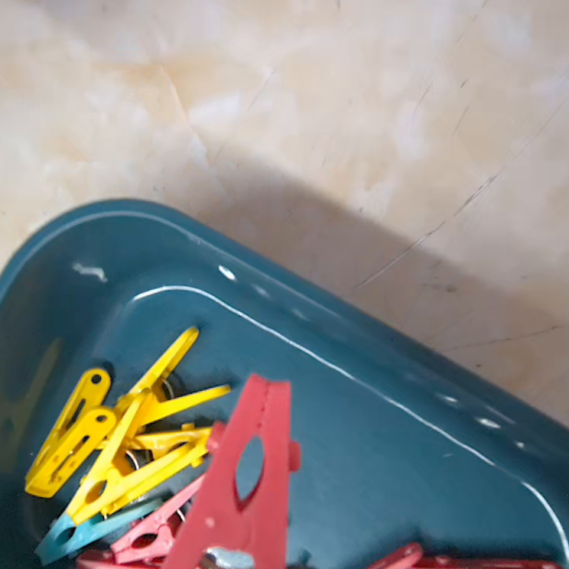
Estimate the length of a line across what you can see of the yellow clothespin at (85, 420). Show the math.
Real size ≈ 5.8 cm
Opposite edges: (42, 497), (110, 378)
Size in the image = √((110 - 42)² + (497 - 378)²) = 137 px
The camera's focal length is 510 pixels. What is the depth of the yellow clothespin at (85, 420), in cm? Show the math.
Distance = focal length × real size / size in the image = 510 × 5.8 / 137 = 21.6 cm
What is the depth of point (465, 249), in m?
0.220
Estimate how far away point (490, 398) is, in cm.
15.2
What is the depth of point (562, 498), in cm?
19.8
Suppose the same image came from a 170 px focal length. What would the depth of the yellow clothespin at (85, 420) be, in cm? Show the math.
Distance = focal length × real size / size in the image = 170 × 5.8 / 137 = 7.2 cm
